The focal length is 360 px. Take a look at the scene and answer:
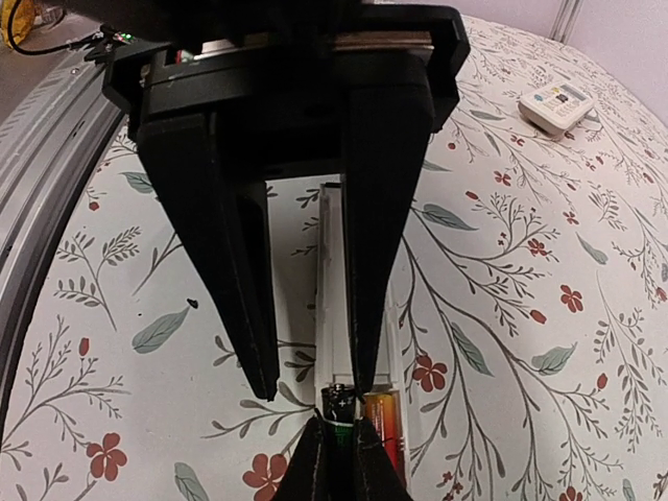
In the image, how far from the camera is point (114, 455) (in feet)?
0.327

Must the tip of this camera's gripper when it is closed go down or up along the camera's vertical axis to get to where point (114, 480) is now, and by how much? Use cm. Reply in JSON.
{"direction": "down", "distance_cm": 3.3}

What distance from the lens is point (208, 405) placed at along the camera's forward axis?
0.388 feet

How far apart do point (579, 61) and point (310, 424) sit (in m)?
0.715

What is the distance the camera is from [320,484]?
0.225 feet

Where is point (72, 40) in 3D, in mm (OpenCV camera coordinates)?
(-379, -300, 354)

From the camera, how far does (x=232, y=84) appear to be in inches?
2.85

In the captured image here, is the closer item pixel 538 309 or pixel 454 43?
pixel 454 43

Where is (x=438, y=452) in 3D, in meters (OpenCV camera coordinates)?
(0.039, 0.076, 0.114)

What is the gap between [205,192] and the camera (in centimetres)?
7.6

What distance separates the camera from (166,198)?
3.01 inches

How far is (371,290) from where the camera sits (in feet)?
0.278

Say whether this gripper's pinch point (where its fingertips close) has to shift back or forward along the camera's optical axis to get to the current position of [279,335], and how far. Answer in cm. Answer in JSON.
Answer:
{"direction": "forward", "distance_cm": 4.6}

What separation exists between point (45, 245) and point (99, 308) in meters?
0.066

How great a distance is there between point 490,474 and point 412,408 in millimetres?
42

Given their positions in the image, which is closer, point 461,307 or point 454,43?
point 454,43

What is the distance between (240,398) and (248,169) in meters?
0.082

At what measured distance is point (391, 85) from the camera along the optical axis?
0.236 ft

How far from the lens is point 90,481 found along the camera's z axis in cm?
9.1

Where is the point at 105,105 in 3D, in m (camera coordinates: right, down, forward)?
(-0.192, -0.119, 0.239)

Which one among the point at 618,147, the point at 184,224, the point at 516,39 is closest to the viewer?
the point at 184,224

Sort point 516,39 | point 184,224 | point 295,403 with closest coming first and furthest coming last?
point 184,224
point 295,403
point 516,39

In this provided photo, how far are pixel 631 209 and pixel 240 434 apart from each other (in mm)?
311

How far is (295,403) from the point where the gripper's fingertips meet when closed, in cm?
3.4

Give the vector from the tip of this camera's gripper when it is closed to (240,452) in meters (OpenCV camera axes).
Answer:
(-0.035, 0.020, 0.016)

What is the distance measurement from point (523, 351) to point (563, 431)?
4.2 centimetres

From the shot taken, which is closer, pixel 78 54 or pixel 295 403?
pixel 295 403
